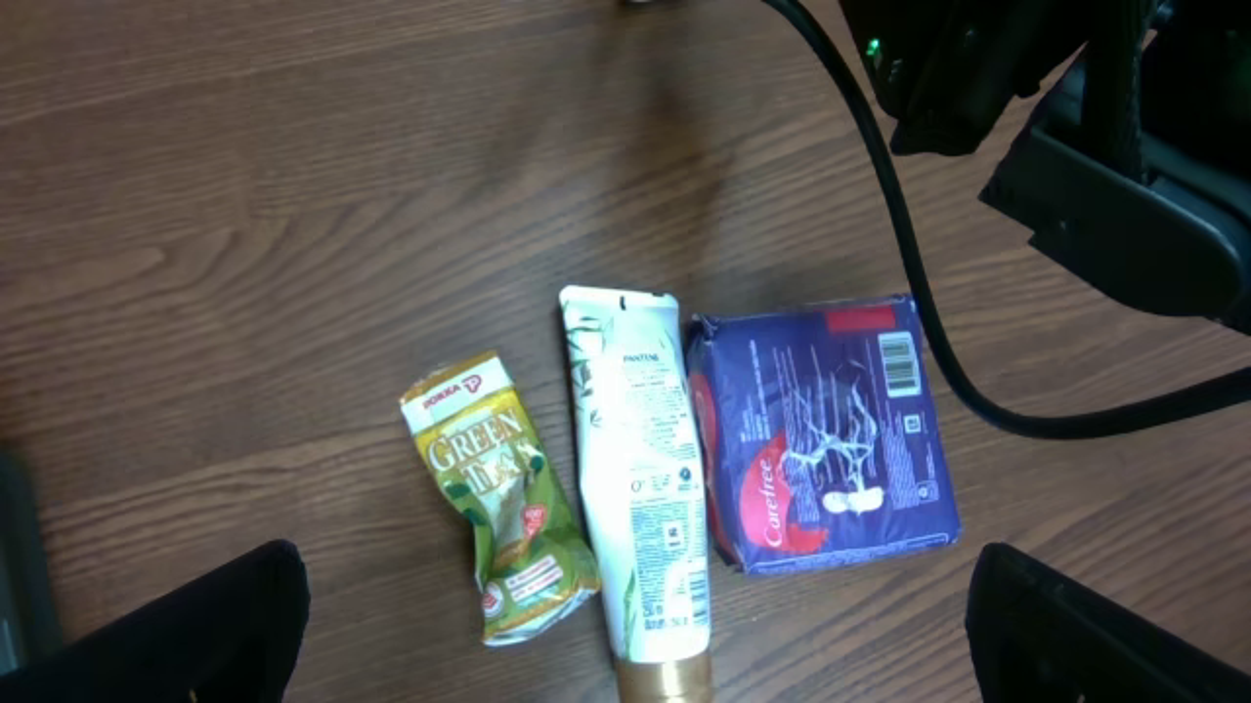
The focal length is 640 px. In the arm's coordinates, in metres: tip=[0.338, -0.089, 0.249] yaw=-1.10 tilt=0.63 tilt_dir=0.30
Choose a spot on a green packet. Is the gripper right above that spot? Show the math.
Green packet: pixel (466, 418)
Where the gripper would land: (567, 495)
Gap right in the picture ≈ -0.049 m
Gap up in the picture ≈ 0.035 m
Picture right, in the arm's axes = (cos(yaw), sin(yaw)) = (cos(-1.10), sin(-1.10)) = (0.454, -0.891)
Picture up, in the arm's axes = (-sin(yaw), cos(yaw)) = (0.891, 0.454)
Move = gap right * picture right + gap up * picture up = -0.049 * (0.454, -0.891) + 0.035 * (0.891, 0.454) = (0.009, 0.060) m
New position = tip + move = (0.338, -0.089) + (0.009, 0.060) = (0.347, -0.029) m
Length of the move = sqrt(0.009^2 + 0.060^2) = 0.061 m
Lined up (within 0.02 m)? 0.061 >= 0.02, so no
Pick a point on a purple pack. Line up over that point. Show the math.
Purple pack: pixel (831, 496)
Where the gripper would land: (567, 495)
Gap right in the picture ≈ 0.125 m
Gap up in the picture ≈ 0.000 m
Picture right, in the arm's axes = (cos(yaw), sin(yaw)) = (cos(-1.10), sin(-1.10)) = (0.454, -0.891)
Picture up, in the arm's axes = (-sin(yaw), cos(yaw)) = (0.891, 0.454)
Move = gap right * picture right + gap up * picture up = 0.125 * (0.454, -0.891) + 0.000 * (0.891, 0.454) = (0.057, -0.111) m
New position = tip + move = (0.338, -0.089) + (0.057, -0.111) = (0.395, -0.200) m
Length of the move = sqrt(0.057^2 + (-0.111)^2) = 0.125 m
Lined up before moving (within 0.02 m)? 0.125 >= 0.02, so no
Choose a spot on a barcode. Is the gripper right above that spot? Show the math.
Barcode: pixel (902, 368)
Where the gripper would land: (567, 495)
Gap right in the picture ≈ 0.165 m
Gap up in the picture ≈ 0.064 m
Picture right, in the arm's axes = (cos(yaw), sin(yaw)) = (cos(-1.10), sin(-1.10)) = (0.454, -0.891)
Picture up, in the arm's axes = (-sin(yaw), cos(yaw)) = (0.891, 0.454)
Move = gap right * picture right + gap up * picture up = 0.165 * (0.454, -0.891) + 0.064 * (0.891, 0.454) = (0.132, -0.118) m
New position = tip + move = (0.338, -0.089) + (0.132, -0.118) = (0.470, -0.207) m
Length of the move = sqrt(0.132^2 + (-0.118)^2) = 0.177 m
Lined up (within 0.02 m)? 0.177 >= 0.02, so no
